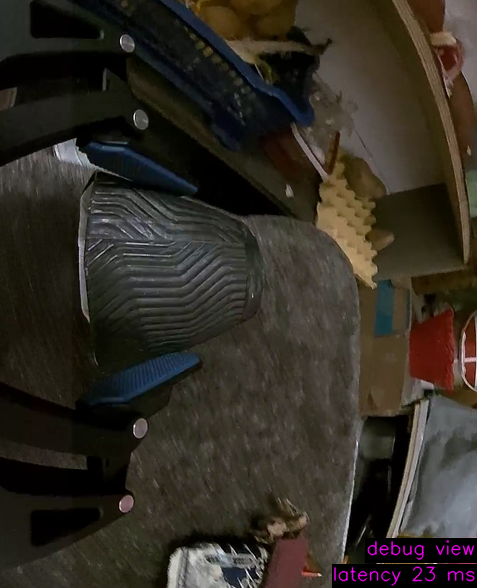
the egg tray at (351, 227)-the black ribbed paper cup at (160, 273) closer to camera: the black ribbed paper cup
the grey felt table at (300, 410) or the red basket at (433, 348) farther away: the red basket
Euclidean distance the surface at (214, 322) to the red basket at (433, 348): 27.9 in
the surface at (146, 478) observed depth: 6.1 in
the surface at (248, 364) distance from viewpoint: 9.2 in
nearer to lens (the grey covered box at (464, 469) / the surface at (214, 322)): the surface at (214, 322)
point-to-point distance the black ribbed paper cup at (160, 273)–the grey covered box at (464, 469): 38.0 in
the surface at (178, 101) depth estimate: 11.5 in
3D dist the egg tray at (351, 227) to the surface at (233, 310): 21.5 in
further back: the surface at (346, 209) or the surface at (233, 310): the surface at (346, 209)
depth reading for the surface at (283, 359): 10.5 in
